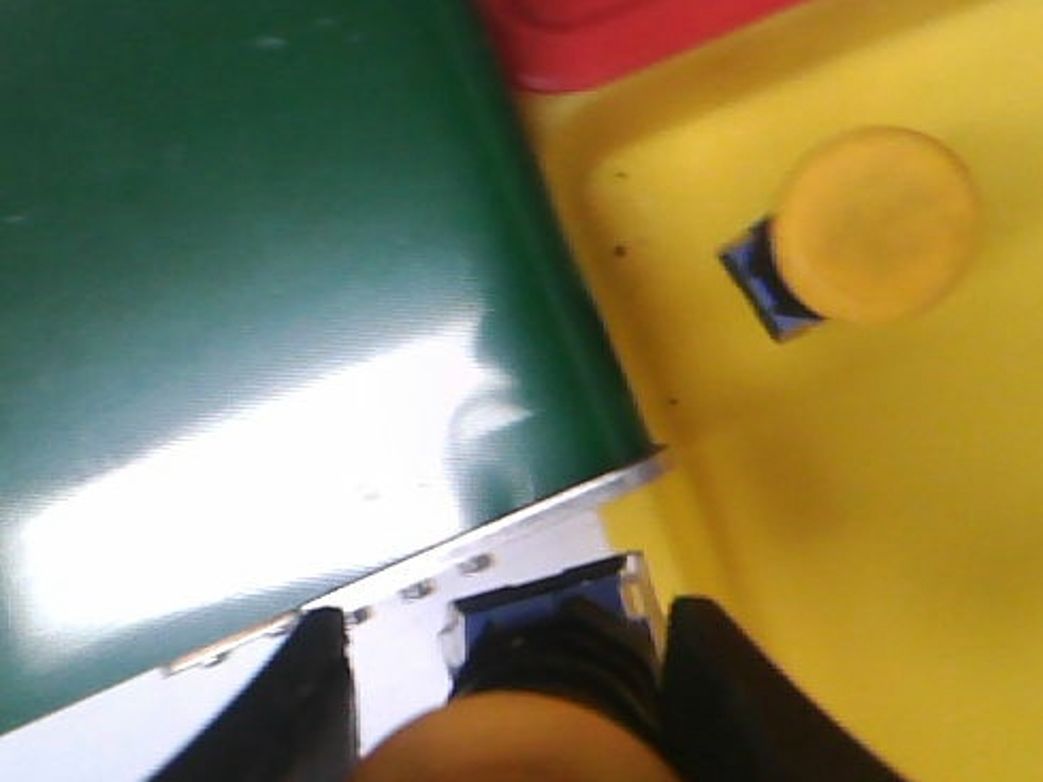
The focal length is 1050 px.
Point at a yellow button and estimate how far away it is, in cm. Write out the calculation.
Position in the image: (879, 209)
Edges: (773, 224), (977, 224)
Size in the image = 977 - 773 = 204 px
Physical size: about 3.8 cm
Distance from the camera = focal length * physical size / size in the image = 1050 * 3.8 / 204 = 19.6 cm
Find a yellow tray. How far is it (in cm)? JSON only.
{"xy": [935, 508], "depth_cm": 27.5}
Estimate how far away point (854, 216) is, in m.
0.20
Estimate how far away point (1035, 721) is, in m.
0.28
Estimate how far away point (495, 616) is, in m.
0.12
